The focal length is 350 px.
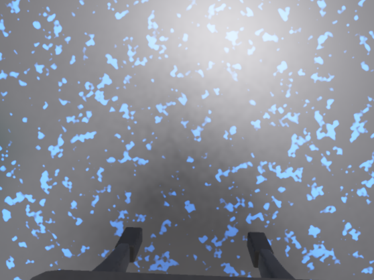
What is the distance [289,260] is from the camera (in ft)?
0.60

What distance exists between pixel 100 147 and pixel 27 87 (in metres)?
0.05

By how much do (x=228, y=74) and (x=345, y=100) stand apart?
0.06 metres

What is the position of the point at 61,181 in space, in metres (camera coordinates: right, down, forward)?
(-0.065, 0.022, 0.182)

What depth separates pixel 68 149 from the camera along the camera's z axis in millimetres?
179

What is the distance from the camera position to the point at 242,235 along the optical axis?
182 millimetres

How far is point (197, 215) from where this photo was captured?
0.18 meters

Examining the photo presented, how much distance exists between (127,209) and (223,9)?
4.38 inches

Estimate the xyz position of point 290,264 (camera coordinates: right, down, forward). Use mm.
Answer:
(55, 67, 183)

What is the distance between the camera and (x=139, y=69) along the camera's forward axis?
0.564 ft

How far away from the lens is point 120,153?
0.585ft

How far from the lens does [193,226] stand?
18.2 cm

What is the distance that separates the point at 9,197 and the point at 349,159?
0.18 meters

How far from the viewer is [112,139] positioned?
177 mm

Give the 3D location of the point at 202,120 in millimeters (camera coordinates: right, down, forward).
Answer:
(8, -10, 174)

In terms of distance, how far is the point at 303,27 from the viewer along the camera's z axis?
0.17 m

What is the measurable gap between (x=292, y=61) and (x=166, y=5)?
0.218 ft

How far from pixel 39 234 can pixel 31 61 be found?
3.55 inches
